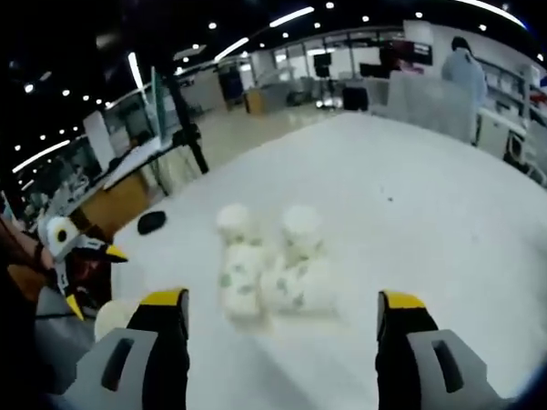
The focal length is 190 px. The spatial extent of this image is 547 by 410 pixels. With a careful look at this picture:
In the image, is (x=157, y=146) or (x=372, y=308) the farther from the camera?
(x=157, y=146)

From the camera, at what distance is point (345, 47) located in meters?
3.44

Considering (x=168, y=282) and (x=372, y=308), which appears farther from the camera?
(x=168, y=282)

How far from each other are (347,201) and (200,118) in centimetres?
593.4

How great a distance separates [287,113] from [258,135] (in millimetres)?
1577

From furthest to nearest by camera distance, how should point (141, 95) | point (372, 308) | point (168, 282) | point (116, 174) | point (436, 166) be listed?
point (141, 95)
point (116, 174)
point (436, 166)
point (168, 282)
point (372, 308)

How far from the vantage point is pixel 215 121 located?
17.554 ft

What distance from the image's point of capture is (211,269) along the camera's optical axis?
0.30 metres

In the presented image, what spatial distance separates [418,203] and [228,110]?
19.623 feet

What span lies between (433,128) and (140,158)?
3.806ft

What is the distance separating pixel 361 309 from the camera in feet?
0.64

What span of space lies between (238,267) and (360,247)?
18.4 cm

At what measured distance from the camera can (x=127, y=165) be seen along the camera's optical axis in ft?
1.63

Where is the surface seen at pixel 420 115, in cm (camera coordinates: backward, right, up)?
(-62.6, 67.2, 41.6)

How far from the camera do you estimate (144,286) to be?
11.33 inches

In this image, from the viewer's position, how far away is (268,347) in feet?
0.60

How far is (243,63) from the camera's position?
4493 millimetres

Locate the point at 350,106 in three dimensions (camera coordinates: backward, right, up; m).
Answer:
(-3.625, 1.681, 2.177)

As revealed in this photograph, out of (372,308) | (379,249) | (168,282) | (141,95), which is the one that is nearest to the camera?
(372,308)

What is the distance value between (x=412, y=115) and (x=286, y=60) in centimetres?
514.7

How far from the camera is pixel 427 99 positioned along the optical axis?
562mm

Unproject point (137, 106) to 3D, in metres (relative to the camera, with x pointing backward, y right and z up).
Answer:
(-4.095, -4.010, 2.888)
